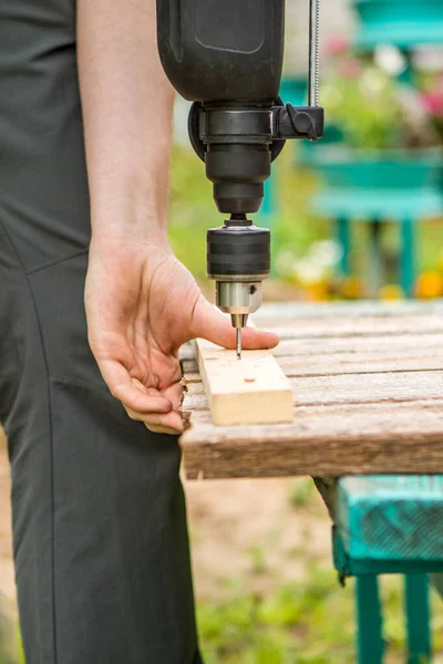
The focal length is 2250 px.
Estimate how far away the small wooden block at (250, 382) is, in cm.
141.8
